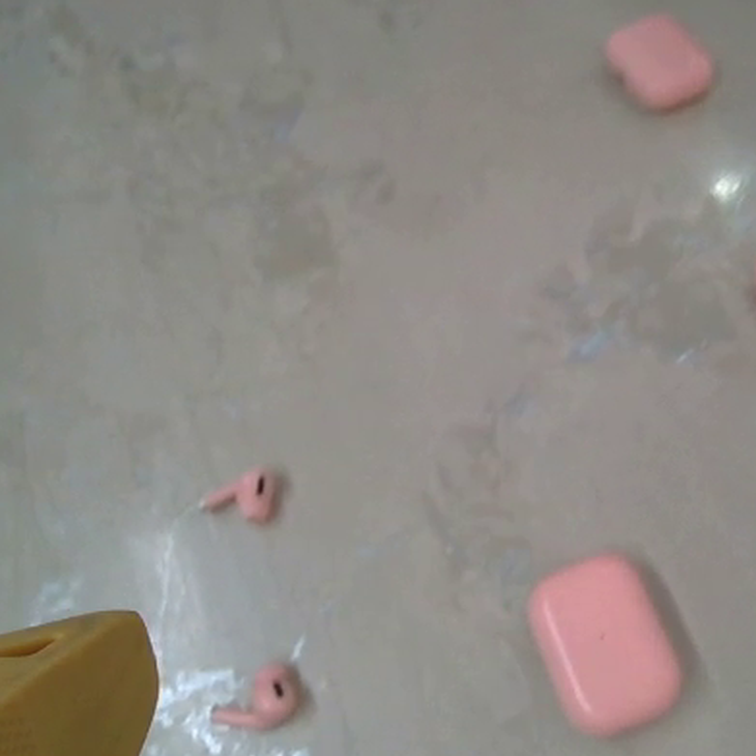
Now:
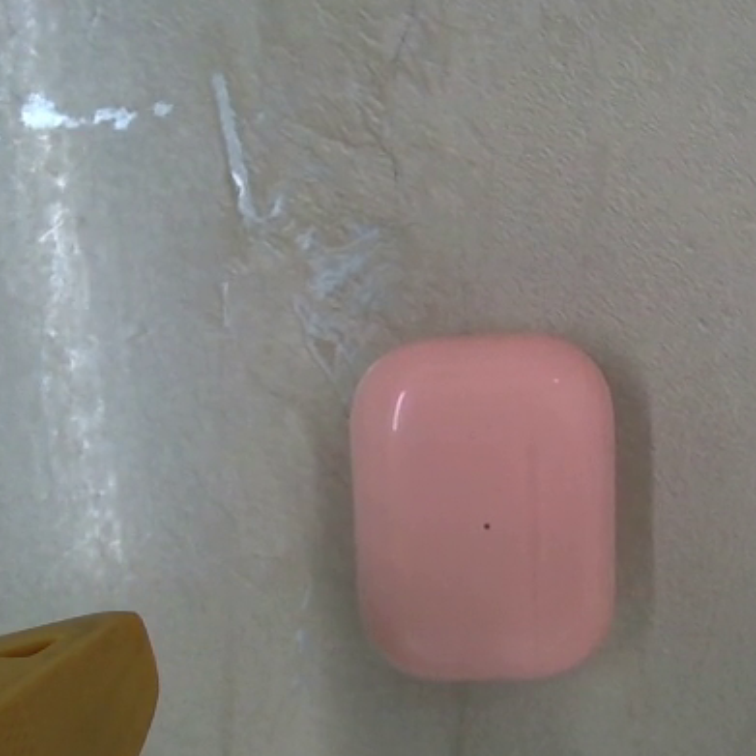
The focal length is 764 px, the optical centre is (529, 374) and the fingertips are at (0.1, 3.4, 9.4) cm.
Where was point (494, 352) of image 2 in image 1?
[578, 568]
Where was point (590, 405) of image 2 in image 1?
[629, 576]
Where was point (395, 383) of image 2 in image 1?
[542, 597]
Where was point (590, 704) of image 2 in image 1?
[702, 744]
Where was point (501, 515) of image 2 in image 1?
[606, 631]
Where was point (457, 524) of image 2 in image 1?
[588, 641]
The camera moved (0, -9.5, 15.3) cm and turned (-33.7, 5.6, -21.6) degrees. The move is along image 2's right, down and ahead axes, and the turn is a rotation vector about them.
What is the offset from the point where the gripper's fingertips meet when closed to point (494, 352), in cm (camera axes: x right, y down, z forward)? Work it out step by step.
Match in image 1: (578, 568)
Lens distortion: small
Corrected for the turn = (578, 568) rotated by (33.7, -5.6, 21.6) degrees = (514, 105)
Shift in y = 105 - 352 = -247 px
Pixels from centre = 105 - 374 = -269 px
Depth = (focal length * move down - pixels from centre * move ahead) / shift = (764 * (-9.5) - (-269) * 15.3) / (-247) = (-7258 - (-4115.7)) / (-247) = -3142.3 / (-247) = 12.7 cm
Right of the camera = (x - centre x) * depth / focal length = (494 - 529) * 12.7 / 764 = -0.6 cm
Down from the camera = (y - centre y) * depth / focal length = (352 - 374) * 12.7 / 764 = -0.4 cm
From the fingertips = (right, down, depth) - fingertips = (-0.6, -0.4, 12.7) - (0.1, 3.4, 9.4) = (-0.7, -3.8, 3.3) cm
Between the fingers? no
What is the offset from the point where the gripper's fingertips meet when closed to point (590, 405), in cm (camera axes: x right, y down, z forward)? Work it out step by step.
Match in image 1: (629, 576)
Lens distortion: small
Corrected for the turn = (629, 576) rotated by (33.7, -5.6, 21.6) degrees = (559, 133)
Shift in y = 133 - 405 = -272 px
Pixels from centre = 133 - 374 = -241 px
Depth = (focal length * move down - pixels from centre * move ahead) / shift = (764 * (-9.5) - (-241) * 15.3) / (-272) = (-7258 - (-3687.3)) / (-272) = -3570.7 / (-272) = 13.1 cm
Right of the camera = (x - centre x) * depth / focal length = (590 - 529) * 13.1 / 764 = 1.0 cm
Down from the camera = (y - centre y) * depth / focal length = (405 - 374) * 13.1 / 764 = 0.5 cm
From the fingertips = (right, down, depth) - fingertips = (1.0, 0.5, 13.1) - (0.1, 3.4, 9.4) = (0.9, -2.9, 3.7) cm
Between the fingers? no
